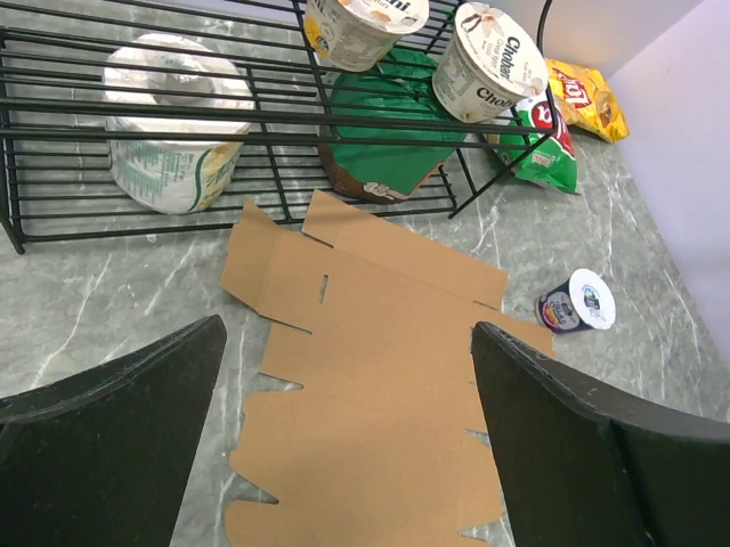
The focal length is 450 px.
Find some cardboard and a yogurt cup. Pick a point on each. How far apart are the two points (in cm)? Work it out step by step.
Cardboard: pixel (368, 460), depth ≈ 39.1 cm
Yogurt cup: pixel (493, 67), depth ≈ 34.6 cm
Gap across the image ≈ 33.9 cm
Depth gap = 39.1 - 34.6 = 4.5 cm
Straight-line distance = √(gap across the image² + depth gap²) = √(33.9² + 4.5²) = 34.2 cm
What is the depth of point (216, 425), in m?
0.349
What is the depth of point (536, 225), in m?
0.611
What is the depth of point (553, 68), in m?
0.721
